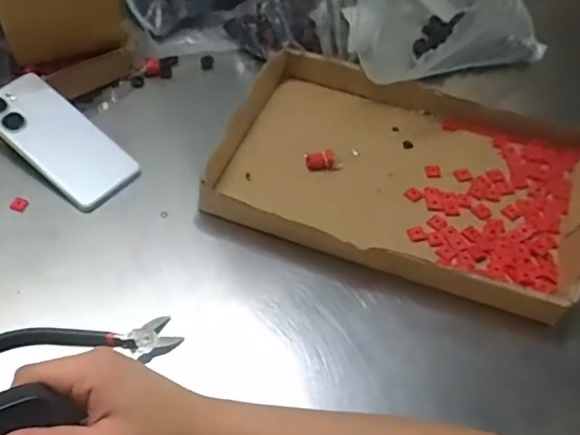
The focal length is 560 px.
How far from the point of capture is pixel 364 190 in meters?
0.555

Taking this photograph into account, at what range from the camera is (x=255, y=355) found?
42.8 cm

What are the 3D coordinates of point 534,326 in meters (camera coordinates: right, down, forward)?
(0.187, 0.088, 0.470)

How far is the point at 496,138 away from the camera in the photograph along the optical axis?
62.0cm

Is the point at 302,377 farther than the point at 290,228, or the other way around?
the point at 290,228

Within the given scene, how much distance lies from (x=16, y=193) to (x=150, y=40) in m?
0.247

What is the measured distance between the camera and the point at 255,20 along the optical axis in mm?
664

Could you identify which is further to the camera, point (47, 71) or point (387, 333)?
point (47, 71)

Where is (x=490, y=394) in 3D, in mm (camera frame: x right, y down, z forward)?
(145, 132, 429)

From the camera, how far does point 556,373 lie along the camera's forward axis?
444 millimetres

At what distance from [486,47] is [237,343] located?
1.513 ft

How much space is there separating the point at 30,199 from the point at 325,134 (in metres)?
0.295

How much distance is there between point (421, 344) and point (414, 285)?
0.162ft

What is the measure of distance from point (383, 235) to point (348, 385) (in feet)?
0.492

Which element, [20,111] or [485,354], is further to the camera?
[20,111]

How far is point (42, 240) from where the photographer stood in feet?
1.541

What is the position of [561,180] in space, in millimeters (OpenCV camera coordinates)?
(247, -29, 586)

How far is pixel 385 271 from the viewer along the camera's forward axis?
1.546 feet

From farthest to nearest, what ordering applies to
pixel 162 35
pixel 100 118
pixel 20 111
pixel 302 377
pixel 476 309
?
pixel 162 35 > pixel 100 118 > pixel 20 111 > pixel 476 309 > pixel 302 377

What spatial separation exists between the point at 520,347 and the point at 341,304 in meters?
0.136

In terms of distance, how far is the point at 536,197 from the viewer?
563 mm

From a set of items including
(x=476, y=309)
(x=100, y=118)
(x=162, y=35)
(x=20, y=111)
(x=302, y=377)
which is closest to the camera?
(x=302, y=377)

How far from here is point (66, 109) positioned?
54.4cm
